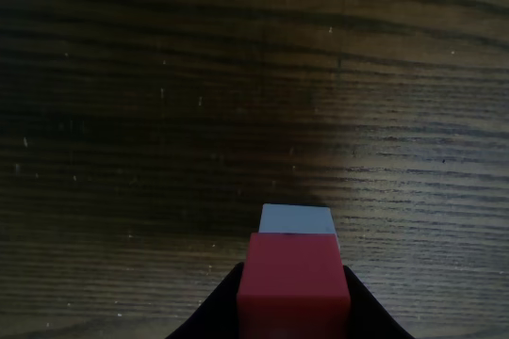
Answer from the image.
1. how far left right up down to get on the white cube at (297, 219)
right 2 mm, up 14 mm
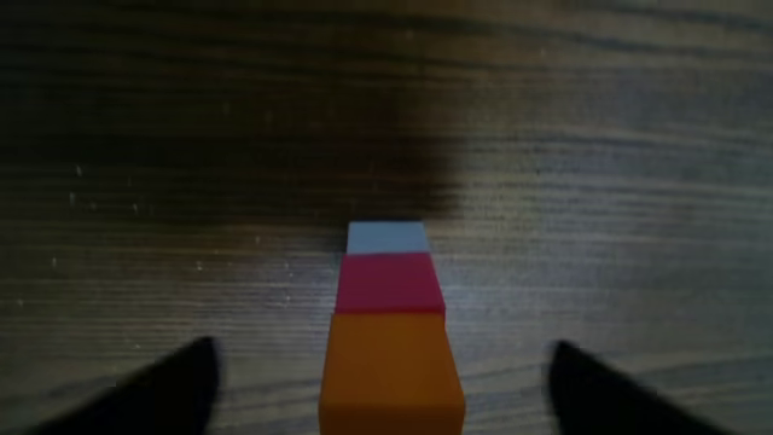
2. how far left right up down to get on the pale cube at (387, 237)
right 1 mm, up 13 mm
